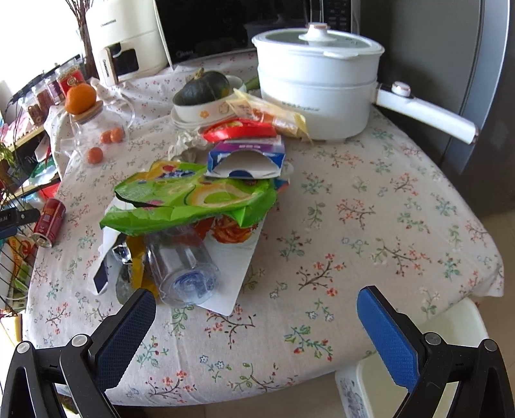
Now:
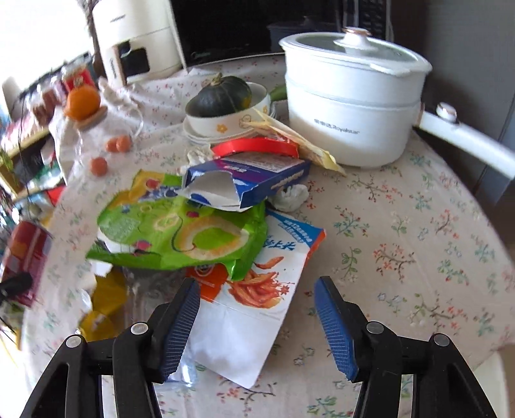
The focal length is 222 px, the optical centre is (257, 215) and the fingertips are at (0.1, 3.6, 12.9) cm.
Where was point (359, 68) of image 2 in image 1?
[314, 56]
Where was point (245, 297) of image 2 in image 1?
[225, 237]
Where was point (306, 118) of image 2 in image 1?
[275, 101]
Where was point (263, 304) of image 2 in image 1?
[238, 239]
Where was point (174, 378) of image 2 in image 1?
[167, 319]
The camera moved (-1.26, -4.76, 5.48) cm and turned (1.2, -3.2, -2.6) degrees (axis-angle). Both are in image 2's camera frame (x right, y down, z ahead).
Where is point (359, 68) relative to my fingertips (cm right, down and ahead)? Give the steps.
In image 1: (314, 56)
Lens distortion: too large to triangulate
Depth by eye ≈ 19.4 cm
Right of the camera ≈ 11.8 cm
Down from the camera ≈ -16.9 cm
Offset = (right, down, depth) - fingertips = (11.8, -16.9, 19.4) - (0.1, 3.6, 12.9) = (11.7, -20.5, 6.5) cm
Between the fingers? no
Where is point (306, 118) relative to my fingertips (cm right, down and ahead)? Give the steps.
In image 1: (275, 101)
Lens distortion: too large to triangulate
Depth by eye ≈ 30.3 cm
Right of the camera ≈ 7.3 cm
Down from the camera ≈ -14.5 cm
Offset = (right, down, depth) - fingertips = (7.3, -14.5, 30.3) - (0.1, 3.6, 12.9) = (7.2, -18.1, 17.4) cm
Between the fingers? no
